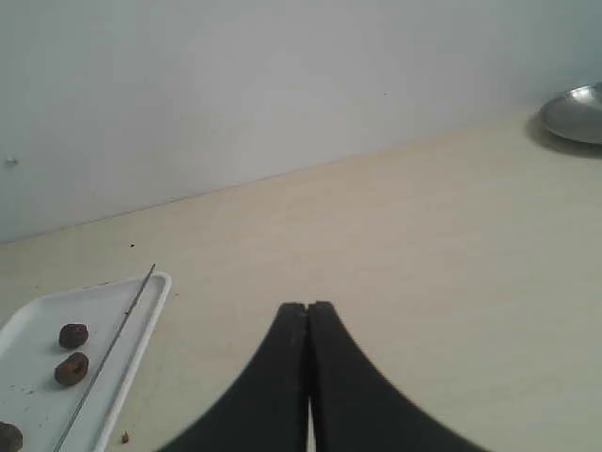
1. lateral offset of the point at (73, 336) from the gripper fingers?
left: 0.214 m
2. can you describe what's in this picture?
a pale wooden surface against a plain light wall, with a white tray holding brown lumps and a thin stick on the left, a shiny metal bowl or pan at the right edge, and a dark gripper at the bottom.
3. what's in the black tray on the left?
the tray is white, with small dark brown lumps and a thin stick
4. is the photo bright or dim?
fairly evenly lit, a little soft
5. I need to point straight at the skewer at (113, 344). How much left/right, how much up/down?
left: 0.175 m, down: 0.203 m
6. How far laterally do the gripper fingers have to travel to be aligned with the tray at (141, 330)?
left: 0.150 m
